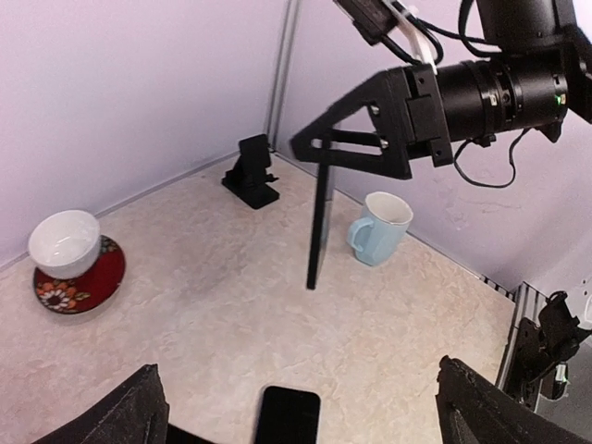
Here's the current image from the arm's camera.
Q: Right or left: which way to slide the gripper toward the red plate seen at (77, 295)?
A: For the red plate seen at (77, 295), it's left.
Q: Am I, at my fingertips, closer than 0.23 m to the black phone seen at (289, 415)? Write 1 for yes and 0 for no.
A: 0
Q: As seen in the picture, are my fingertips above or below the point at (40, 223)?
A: In the picture, the fingertips are below the point at (40, 223).
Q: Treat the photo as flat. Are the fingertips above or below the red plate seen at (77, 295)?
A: In the photo, the fingertips are below the red plate seen at (77, 295).
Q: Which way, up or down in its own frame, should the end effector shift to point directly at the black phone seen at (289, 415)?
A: You'd move down.
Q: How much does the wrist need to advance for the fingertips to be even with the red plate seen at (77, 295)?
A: Something like 24.8 cm.
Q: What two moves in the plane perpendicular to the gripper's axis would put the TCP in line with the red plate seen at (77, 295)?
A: You'd move 32.2 cm left and 18.3 cm down.
